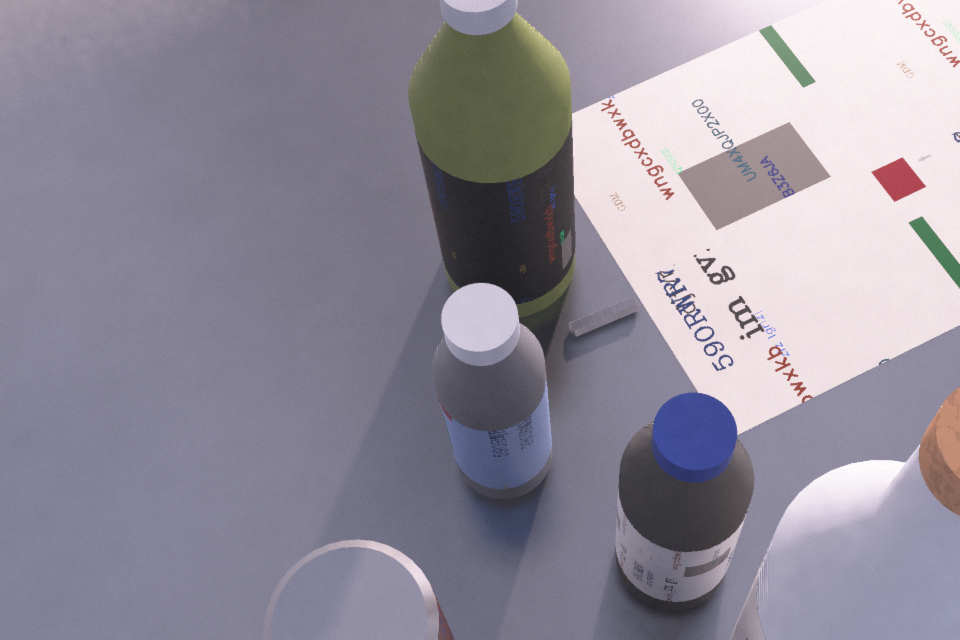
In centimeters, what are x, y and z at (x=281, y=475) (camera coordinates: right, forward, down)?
(-9.9, 61.5, 7.7)

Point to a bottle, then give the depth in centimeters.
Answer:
[493,393], 50.0 centimeters

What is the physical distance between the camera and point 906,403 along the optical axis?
606 millimetres

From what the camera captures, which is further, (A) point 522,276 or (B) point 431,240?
(B) point 431,240

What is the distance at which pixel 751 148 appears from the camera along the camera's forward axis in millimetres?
680

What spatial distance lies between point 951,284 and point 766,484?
0.484 feet

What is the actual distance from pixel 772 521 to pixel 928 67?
285 mm

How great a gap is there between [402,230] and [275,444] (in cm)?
13.7

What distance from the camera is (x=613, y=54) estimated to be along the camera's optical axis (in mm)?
718

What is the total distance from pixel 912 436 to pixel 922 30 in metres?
0.251

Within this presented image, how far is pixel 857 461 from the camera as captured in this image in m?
0.594

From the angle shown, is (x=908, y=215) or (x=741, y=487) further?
(x=908, y=215)

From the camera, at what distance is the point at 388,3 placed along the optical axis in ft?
2.460

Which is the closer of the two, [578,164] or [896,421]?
[896,421]

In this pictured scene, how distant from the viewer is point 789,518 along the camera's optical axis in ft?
1.276

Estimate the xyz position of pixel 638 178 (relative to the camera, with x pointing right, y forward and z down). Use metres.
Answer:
(0.087, 0.678, -0.077)

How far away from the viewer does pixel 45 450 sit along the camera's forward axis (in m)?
0.632

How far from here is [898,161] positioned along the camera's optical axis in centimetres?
66.9
